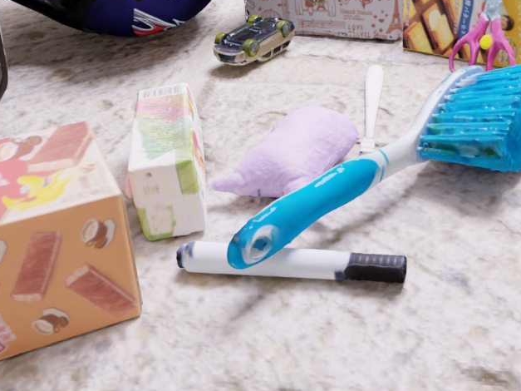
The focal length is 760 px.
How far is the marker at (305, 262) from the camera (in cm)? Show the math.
Edges: (176, 256), (407, 268)
Real span across the line of sight ≈ 13.0 cm
Span in the image = √((407 - 176)² + (268 - 256)²) = 231 px
Distance from the camera = focal length · real span / span in the image = 760 · 13.0 / 231 = 42.8 cm
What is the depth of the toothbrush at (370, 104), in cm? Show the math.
Edges: (375, 65), (368, 153)
Real span across the line of sight ≈ 7.2 cm
Span in the image = √((375 - 368)² + (153 - 65)²) = 88 px
Distance from the camera = focal length · real span / span in the image = 760 · 7.2 / 88 = 62.2 cm
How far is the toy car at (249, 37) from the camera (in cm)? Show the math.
Edges: (219, 60), (291, 21)
Real span across the line of sight ≈ 7.8 cm
Span in the image = √((291 - 219)² + (60 - 21)²) = 82 px
Distance from the camera = focal length · real span / span in the image = 760 · 7.8 / 82 = 72.3 cm
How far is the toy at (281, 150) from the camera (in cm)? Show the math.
Edges: (236, 194), (342, 114)
Real span across the line of sight ≈ 9.2 cm
Span in the image = √((342 - 236)² + (194 - 114)²) = 133 px
Distance from the camera = focal length · real span / span in the image = 760 · 9.2 / 133 = 52.6 cm
